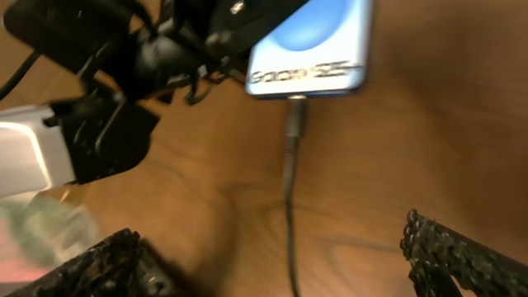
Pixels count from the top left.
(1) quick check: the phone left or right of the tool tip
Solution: right
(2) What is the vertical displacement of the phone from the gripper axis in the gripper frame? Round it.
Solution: 5 cm up
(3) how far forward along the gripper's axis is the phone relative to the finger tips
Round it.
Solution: 9 cm
